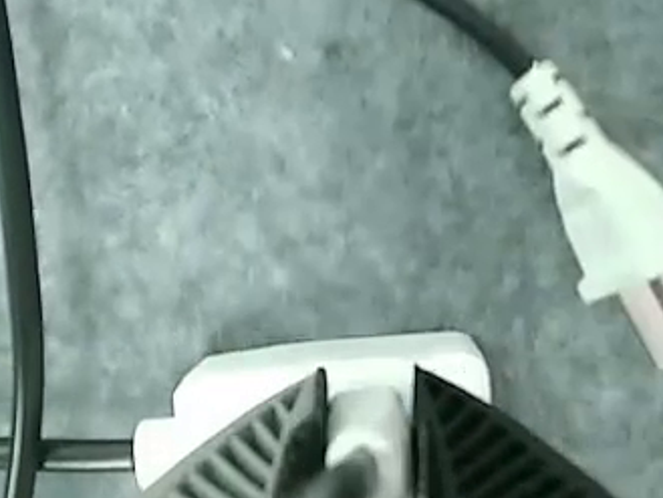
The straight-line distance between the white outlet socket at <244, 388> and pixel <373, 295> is 24 millimeters.
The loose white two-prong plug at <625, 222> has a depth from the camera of 125 millimeters.
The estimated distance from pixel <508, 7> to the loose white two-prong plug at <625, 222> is 36 millimeters.
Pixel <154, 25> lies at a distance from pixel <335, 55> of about 26 millimeters.
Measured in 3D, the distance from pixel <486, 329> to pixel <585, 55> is 45 millimeters.
